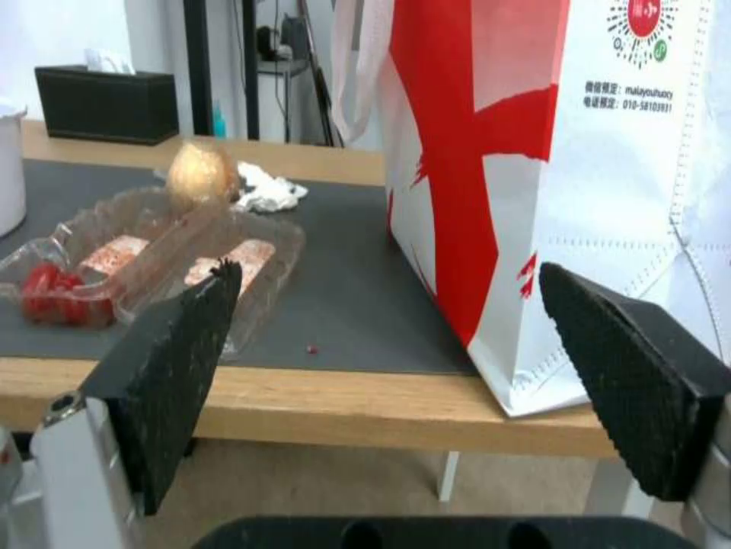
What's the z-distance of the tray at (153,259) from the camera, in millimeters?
~338 mm
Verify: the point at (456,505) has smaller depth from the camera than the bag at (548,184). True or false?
false
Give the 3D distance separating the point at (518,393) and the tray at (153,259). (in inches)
~12.6 in
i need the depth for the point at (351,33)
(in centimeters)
~27.2 cm
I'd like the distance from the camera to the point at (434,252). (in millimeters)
~306 mm
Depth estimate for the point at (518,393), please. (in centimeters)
~25.2 cm
